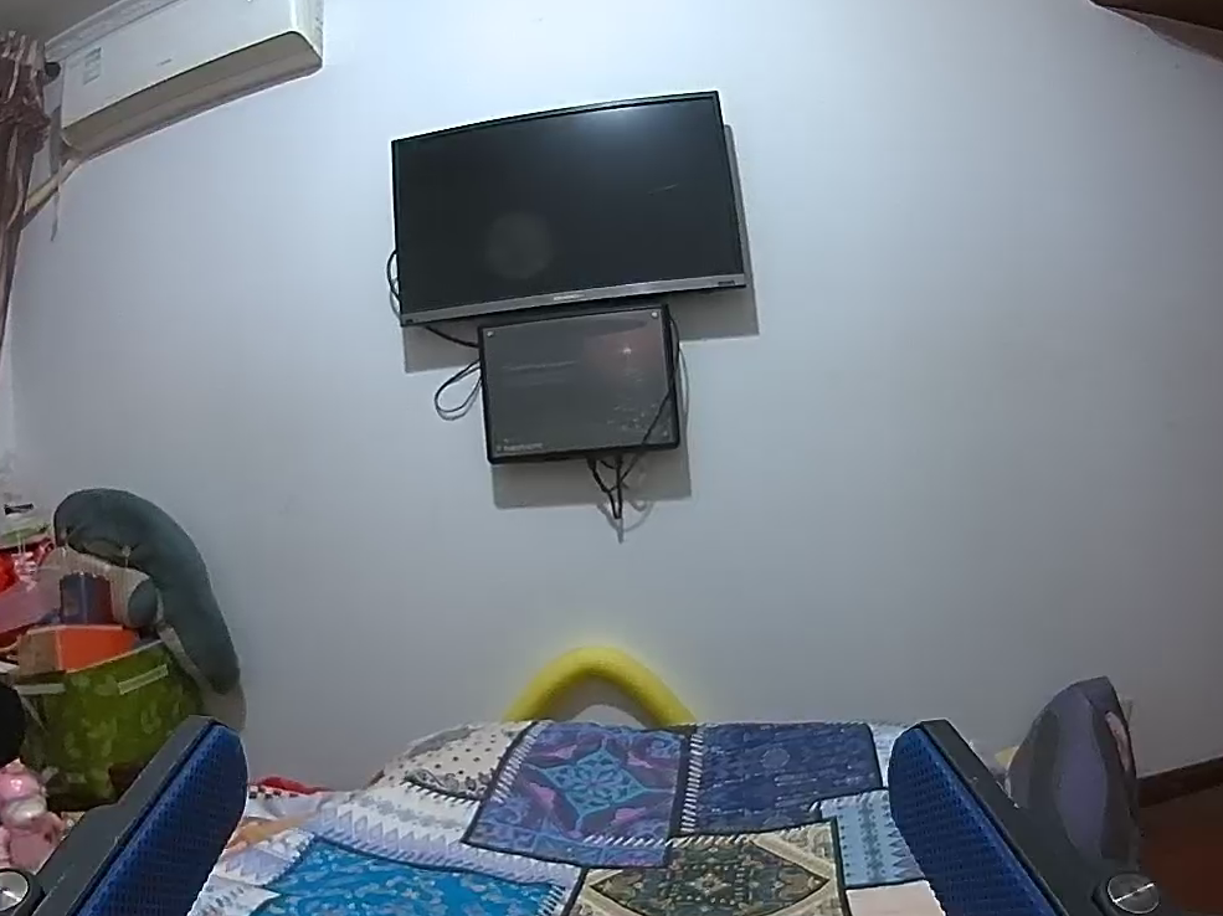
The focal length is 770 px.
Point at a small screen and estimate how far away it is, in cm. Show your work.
Position in the image: (579, 385)
Edges: (482, 393), (674, 375)
Span in pixels = sqrt((674 - 482)^2 + (393 - 375)^2) = 193 px
True span ≈ 39.1 cm
Depth = focal length * true span / span in pixels = 770 * 39.1 / 193 = 156.0 cm
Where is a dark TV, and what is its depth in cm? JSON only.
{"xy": [573, 207], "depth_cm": 150.2}
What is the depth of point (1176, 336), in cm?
133.7
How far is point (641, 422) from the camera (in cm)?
151.1
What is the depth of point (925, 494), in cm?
148.7
